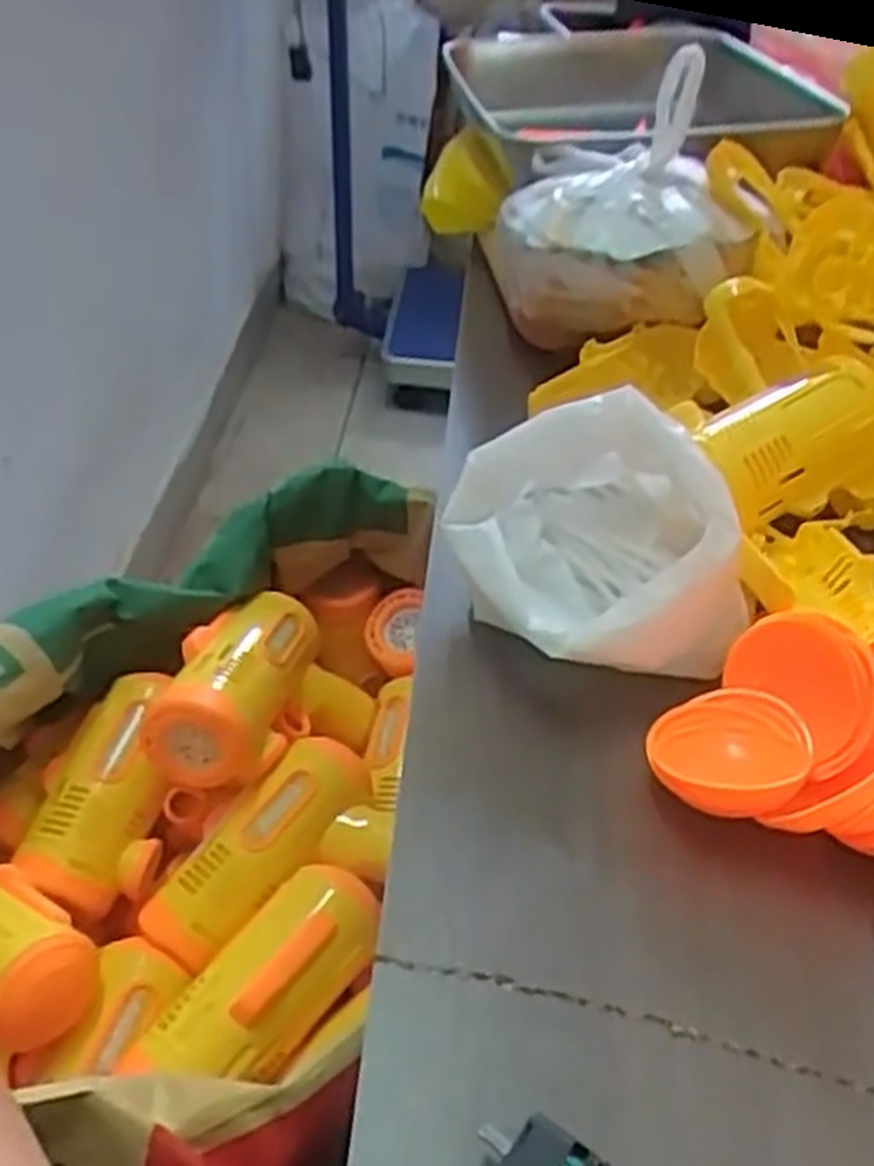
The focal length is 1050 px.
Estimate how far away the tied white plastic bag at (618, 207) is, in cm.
61.3
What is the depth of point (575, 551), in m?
0.401
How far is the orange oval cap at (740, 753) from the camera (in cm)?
38.9
